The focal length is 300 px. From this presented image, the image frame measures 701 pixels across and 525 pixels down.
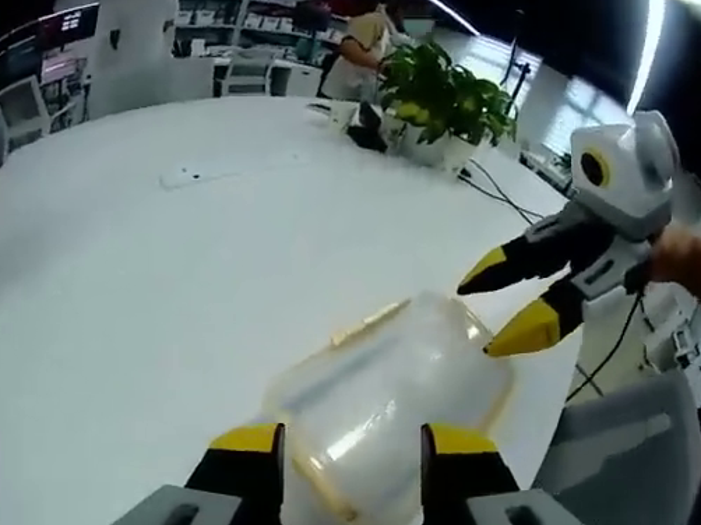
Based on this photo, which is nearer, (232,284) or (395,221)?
(232,284)

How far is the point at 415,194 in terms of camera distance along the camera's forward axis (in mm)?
559

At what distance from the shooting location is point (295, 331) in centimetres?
25.6

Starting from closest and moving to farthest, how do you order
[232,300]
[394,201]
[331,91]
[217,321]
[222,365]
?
1. [222,365]
2. [217,321]
3. [232,300]
4. [394,201]
5. [331,91]

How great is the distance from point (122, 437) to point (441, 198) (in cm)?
63.2

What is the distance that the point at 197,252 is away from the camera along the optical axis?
29.3 cm

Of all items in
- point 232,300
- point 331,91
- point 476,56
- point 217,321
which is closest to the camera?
point 217,321

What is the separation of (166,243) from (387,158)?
54.6 cm

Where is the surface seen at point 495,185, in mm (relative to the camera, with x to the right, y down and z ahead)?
(459, -256, 846)

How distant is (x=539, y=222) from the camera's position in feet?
0.646

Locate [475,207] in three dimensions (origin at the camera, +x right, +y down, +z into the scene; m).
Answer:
(0.282, -0.129, 0.622)

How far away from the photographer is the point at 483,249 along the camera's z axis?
0.482 m

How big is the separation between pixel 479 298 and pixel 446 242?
0.116m

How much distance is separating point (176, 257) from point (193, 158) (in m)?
0.268

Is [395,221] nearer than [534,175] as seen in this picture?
Yes

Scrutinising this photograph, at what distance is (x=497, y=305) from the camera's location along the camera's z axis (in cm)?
37.4

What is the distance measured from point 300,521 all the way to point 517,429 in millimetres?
225

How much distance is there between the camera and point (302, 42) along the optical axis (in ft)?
11.010

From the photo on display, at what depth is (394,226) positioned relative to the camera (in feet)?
1.448

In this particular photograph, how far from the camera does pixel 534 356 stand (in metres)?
0.316

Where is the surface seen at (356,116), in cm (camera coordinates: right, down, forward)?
(1.9, -47.4, 87.6)

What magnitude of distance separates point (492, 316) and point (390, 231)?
0.187 meters

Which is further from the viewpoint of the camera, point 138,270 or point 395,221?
point 395,221
